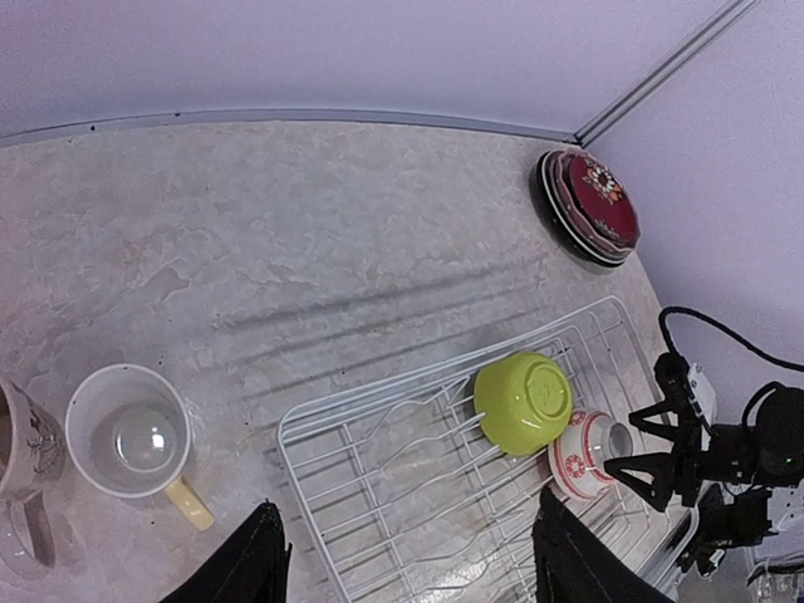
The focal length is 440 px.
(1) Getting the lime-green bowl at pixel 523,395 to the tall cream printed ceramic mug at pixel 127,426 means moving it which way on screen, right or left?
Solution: Left.
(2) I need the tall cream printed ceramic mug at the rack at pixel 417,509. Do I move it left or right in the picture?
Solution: Right.
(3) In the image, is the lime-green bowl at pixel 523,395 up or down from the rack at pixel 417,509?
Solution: Up.
